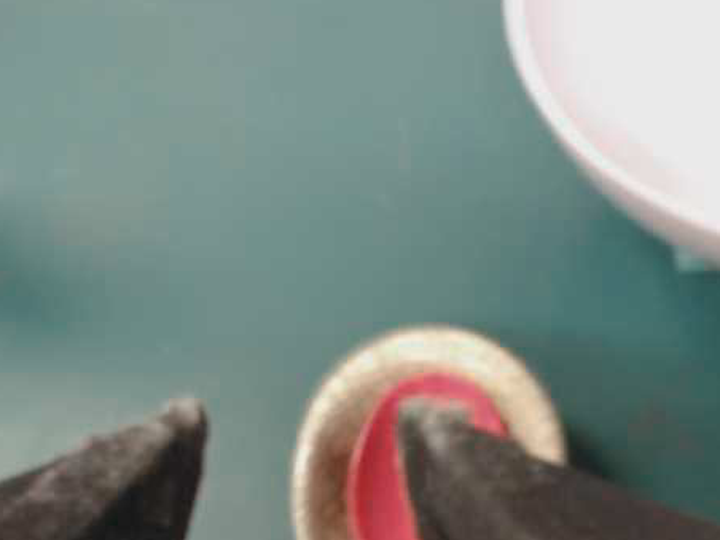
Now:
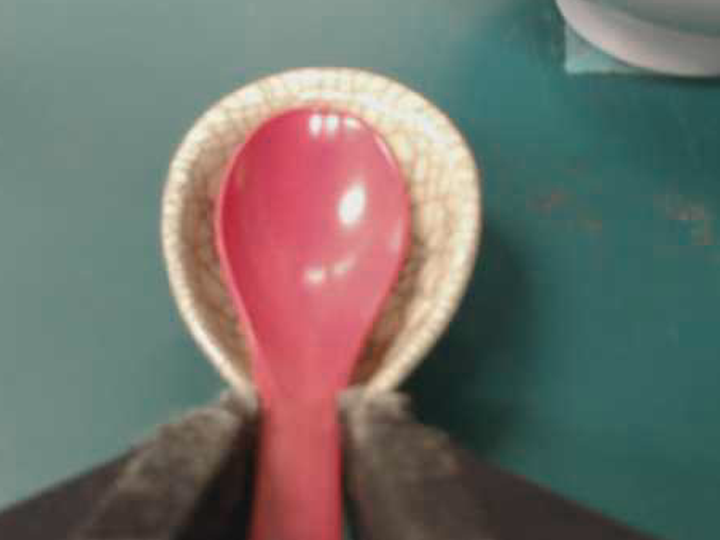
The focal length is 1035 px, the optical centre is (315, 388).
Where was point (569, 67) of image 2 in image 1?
[680, 265]
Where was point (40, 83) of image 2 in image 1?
[202, 287]
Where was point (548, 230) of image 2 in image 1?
[646, 454]
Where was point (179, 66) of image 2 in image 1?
[320, 265]
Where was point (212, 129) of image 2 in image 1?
[334, 393]
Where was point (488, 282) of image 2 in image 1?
hidden
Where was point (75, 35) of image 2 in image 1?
[231, 232]
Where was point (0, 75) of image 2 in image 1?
[169, 279]
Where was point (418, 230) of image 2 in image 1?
hidden
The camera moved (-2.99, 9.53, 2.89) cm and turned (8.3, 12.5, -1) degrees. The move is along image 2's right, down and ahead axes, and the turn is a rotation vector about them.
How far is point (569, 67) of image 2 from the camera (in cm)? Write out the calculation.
In image 1: (680, 265)
Lens distortion: small
Without the rotation = (680, 265) rotated by (-8.3, -12.5, 1) degrees = (440, 423)
Shift in y = 423 - 67 = 356 px
Pixels from centre = 423 - 388 = 35 px
Depth = (focal length × move down - pixels from centre × move ahead) / shift = (1035 × 9.53 - 35 × 2.89) / 356 = (9863.55 - 101.15) / 356 = 9762.4 / 356 = 27.4 cm
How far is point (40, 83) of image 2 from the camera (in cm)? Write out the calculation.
In image 1: (202, 287)
Lens distortion: small
Without the rotation = (202, 287) rotated by (-8.3, -12.5, 1) degrees = (-35, 433)
Shift in y = 433 - 83 = 350 px
Pixels from centre = 433 - 388 = 45 px
Depth = (focal length × move down - pixels from centre × move ahead) / shift = (1035 × 9.53 - 45 × 2.89) / 350 = (9863.55 - 130.05) / 350 = 9733.5 / 350 = 27.8 cm
